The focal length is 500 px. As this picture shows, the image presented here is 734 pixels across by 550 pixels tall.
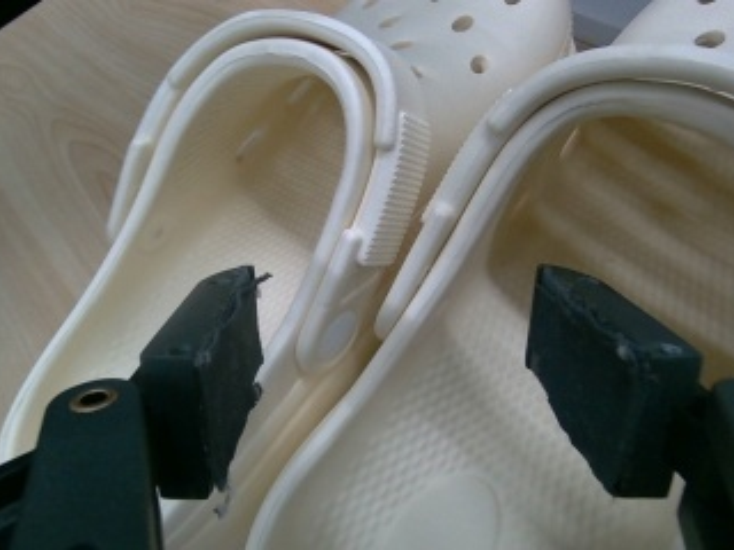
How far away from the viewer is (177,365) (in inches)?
2.68

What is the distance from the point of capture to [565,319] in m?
0.09

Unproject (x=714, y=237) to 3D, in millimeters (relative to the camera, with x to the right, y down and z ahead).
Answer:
(124, -13, 179)

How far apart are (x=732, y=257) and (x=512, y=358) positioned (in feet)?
0.28

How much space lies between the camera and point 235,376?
0.270ft

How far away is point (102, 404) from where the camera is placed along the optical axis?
6.7 cm

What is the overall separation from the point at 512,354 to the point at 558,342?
0.09m

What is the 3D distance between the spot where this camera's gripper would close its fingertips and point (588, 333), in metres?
0.04

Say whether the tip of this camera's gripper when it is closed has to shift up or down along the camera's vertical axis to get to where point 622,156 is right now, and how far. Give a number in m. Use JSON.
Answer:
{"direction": "up", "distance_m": 0.055}

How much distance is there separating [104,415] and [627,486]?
0.239 feet

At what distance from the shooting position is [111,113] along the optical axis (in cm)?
28.9

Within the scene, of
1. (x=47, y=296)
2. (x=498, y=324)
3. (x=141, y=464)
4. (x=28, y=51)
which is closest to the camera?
(x=141, y=464)

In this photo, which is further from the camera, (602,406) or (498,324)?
(498,324)

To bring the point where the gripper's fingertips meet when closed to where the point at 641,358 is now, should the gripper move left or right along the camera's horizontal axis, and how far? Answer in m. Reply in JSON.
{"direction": "right", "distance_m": 0.030}

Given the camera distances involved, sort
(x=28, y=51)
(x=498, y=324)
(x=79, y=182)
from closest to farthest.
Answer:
1. (x=498, y=324)
2. (x=79, y=182)
3. (x=28, y=51)

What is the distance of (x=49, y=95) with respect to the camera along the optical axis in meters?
0.31

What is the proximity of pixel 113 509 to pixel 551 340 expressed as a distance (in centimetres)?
7.3

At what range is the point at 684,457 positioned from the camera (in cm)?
6.5

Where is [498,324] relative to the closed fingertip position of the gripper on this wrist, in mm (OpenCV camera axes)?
(41, 9, 66)

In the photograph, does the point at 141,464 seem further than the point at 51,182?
No

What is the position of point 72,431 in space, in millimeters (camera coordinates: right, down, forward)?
(-38, 20, 62)

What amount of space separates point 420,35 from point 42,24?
0.34m

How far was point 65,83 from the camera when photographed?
0.32 m

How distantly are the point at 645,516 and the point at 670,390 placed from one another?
0.319ft

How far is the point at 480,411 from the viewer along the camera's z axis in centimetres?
16.6

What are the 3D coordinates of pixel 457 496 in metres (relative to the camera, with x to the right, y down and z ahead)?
(0.028, 0.070, 0.156)
